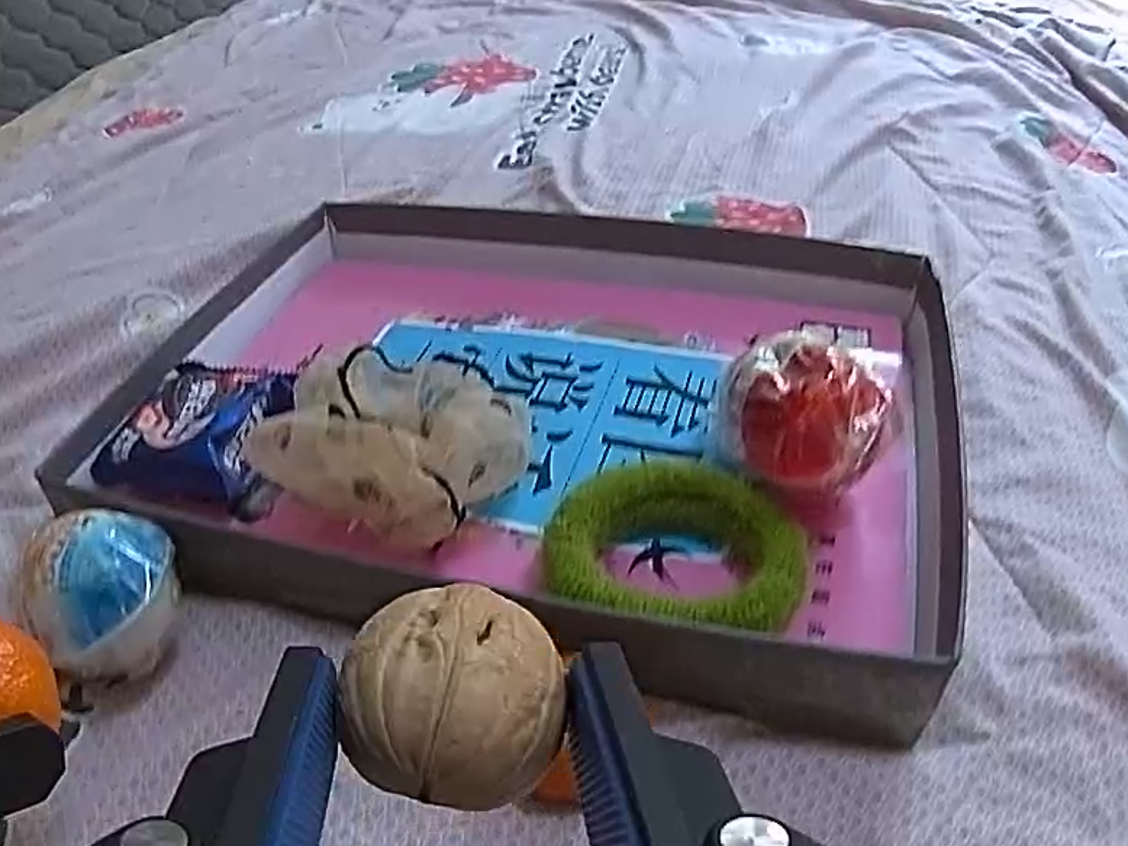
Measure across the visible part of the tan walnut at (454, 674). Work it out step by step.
True size ~ 3.1 cm
Edge pixels: (454, 584), (454, 810)
Size in the image = 810 - 584 = 226 px
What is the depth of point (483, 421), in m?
0.269
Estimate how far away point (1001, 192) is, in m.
0.439
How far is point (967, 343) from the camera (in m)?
0.344
